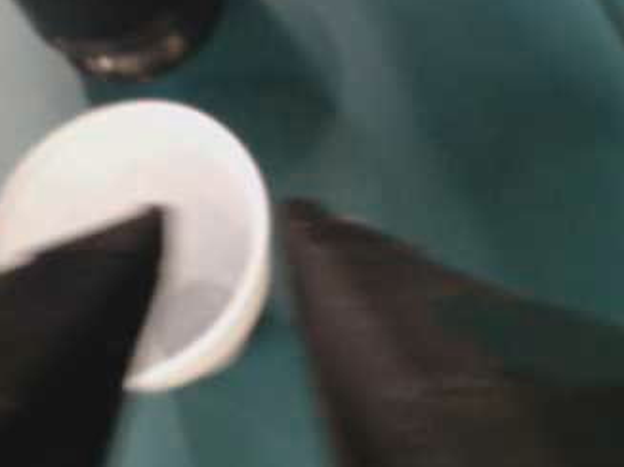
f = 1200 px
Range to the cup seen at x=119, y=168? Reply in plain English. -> The distance from the camera to the cup seen at x=119, y=168 is 34.9 cm.
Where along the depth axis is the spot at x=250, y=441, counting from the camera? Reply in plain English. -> The camera's distance to the spot at x=250, y=441 comes out to 35.3 cm.
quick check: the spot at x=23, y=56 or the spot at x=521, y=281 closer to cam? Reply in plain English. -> Comparing how far the spot at x=23, y=56 and the spot at x=521, y=281 are from the camera, the nearer is the spot at x=521, y=281.
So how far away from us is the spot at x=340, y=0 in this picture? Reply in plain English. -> The camera's distance to the spot at x=340, y=0 comes out to 40.7 cm.
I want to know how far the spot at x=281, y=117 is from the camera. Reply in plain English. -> The z-distance from the camera to the spot at x=281, y=117 is 39.4 cm.
